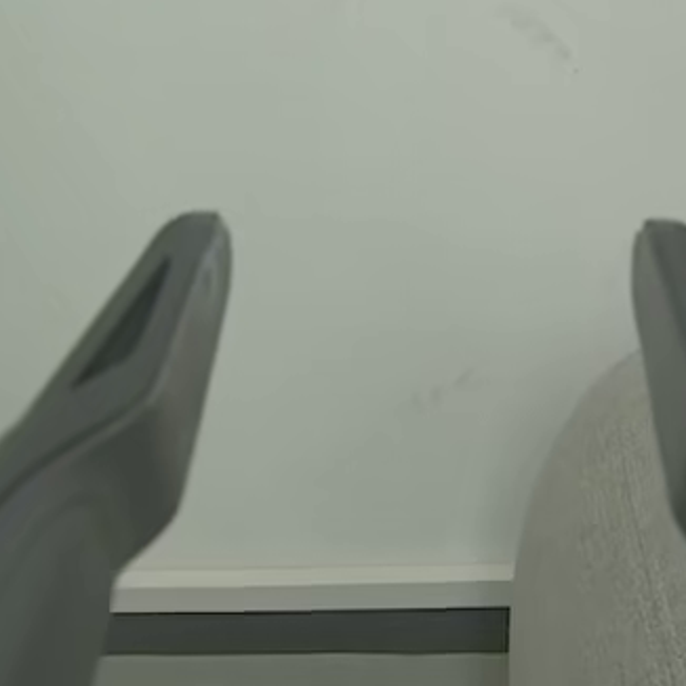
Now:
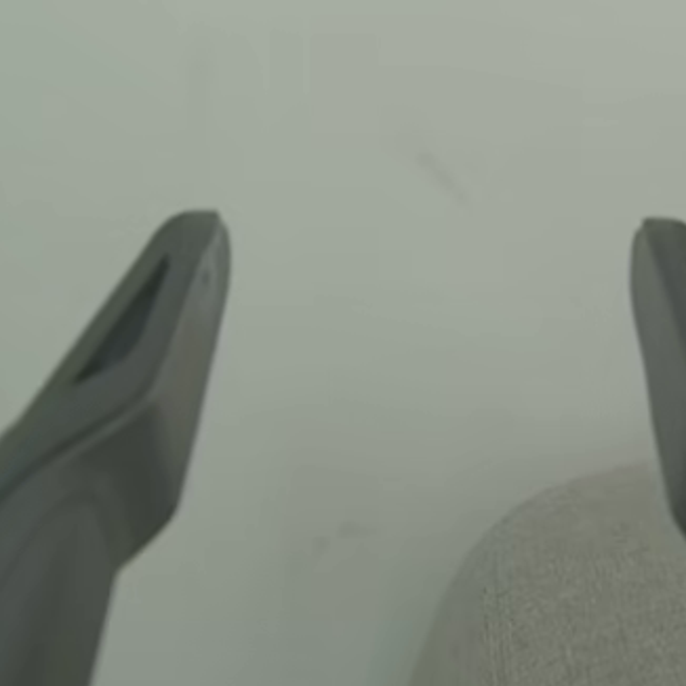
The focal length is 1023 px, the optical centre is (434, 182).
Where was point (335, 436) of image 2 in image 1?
[446, 295]
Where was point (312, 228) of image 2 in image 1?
[426, 98]
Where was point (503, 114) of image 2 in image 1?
out of view
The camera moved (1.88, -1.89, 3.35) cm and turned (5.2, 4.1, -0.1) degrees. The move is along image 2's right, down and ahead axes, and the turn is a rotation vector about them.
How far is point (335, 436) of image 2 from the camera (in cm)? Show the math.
Same point in image 1: (446, 295)
Lens distortion: small
With the camera's turn undone = (446, 295) rotated by (-5.2, -4.1, 0.1) degrees = (372, 390)
Disparity in y = 390 - 436 = -46 px
Pixels from centre = 390 - 182 = 208 px
Depth = (focal length * move down - pixels from centre * move ahead) / disparity = (1023 * (-1.89) - 208 * 3.35) / (-46) = (-1933.47 - 696.8) / (-46) = -2630.27 / (-46) = 57.2 cm
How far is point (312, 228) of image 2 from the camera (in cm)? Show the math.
Same point in image 1: (426, 98)
Lens distortion: small
With the camera's turn undone = (426, 98) rotated by (-5.2, -4.1, 0.1) degrees = (353, 191)
Disparity in x = 353 - 312 = 41 px
Pixels from centre = 353 - 434 = -81 px
Depth = (focal length * move right - pixels from centre * move ahead) / disparity = (1023 * 1.88 - (-81) * 3.35) / 41 = (1923.24 - (-271.35)) / 41 = 2194.59 / 41 = 53.5 cm
